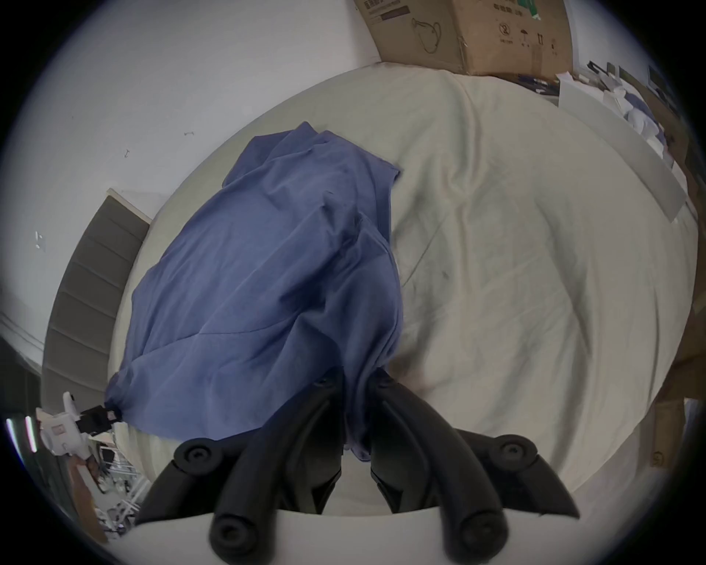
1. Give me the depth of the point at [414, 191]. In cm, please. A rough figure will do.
About 16 centimetres from the camera.
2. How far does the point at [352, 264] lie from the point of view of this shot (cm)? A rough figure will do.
Looks like 14 centimetres.
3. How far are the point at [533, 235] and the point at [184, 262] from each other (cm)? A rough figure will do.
Straight line: 41 centimetres.
